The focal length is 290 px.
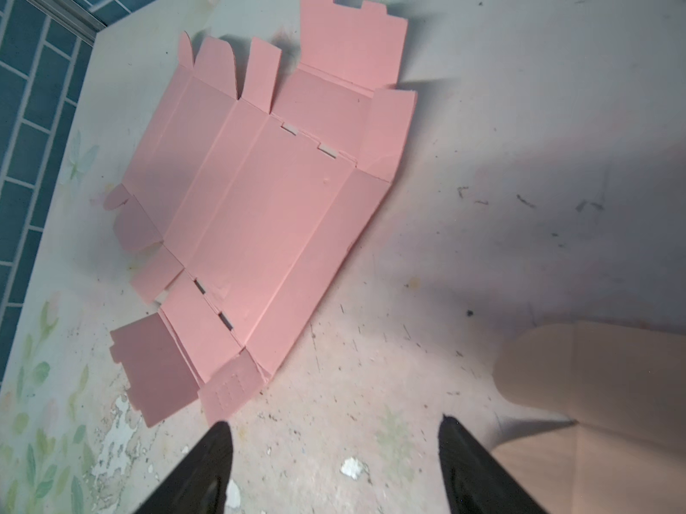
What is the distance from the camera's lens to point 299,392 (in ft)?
0.617

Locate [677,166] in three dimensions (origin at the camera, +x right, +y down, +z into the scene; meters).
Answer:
(0.141, -0.036, 0.131)

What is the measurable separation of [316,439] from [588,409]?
139mm

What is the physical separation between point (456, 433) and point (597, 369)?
0.088 m

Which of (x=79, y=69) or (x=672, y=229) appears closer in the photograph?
(x=672, y=229)

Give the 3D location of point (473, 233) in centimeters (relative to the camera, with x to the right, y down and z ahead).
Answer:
(7.0, -1.2, 16.1)

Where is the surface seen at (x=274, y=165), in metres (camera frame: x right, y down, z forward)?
(-0.057, -0.070, 0.239)

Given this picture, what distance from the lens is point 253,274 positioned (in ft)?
0.743

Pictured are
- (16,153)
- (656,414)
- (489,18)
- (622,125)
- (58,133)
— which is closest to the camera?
(656,414)

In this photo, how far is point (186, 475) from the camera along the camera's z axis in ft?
0.220

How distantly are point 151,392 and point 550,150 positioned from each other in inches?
11.44

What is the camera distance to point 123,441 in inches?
10.28

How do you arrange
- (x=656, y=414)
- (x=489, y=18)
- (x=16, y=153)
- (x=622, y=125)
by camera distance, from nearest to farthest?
(x=656, y=414)
(x=622, y=125)
(x=489, y=18)
(x=16, y=153)

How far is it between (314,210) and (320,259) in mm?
35

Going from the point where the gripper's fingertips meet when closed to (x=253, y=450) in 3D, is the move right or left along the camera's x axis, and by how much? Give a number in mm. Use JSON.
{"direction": "left", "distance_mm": 58}

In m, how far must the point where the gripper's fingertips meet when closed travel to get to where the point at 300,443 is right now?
0.108

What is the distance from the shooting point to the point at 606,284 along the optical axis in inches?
5.21

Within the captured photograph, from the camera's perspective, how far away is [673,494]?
0.363 ft

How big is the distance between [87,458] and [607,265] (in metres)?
0.453

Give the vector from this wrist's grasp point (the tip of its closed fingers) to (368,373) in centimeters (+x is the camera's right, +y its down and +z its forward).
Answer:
(2.0, 1.1, 7.9)

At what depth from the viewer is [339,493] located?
16.4 cm

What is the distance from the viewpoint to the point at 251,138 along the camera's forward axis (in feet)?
0.847

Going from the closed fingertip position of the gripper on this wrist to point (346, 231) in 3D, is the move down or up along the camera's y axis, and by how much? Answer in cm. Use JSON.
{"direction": "up", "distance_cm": 7.0}

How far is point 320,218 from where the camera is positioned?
208 millimetres

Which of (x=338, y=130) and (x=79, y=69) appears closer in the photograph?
(x=338, y=130)

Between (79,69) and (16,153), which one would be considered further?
(79,69)

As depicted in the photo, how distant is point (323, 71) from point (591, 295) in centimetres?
22.3
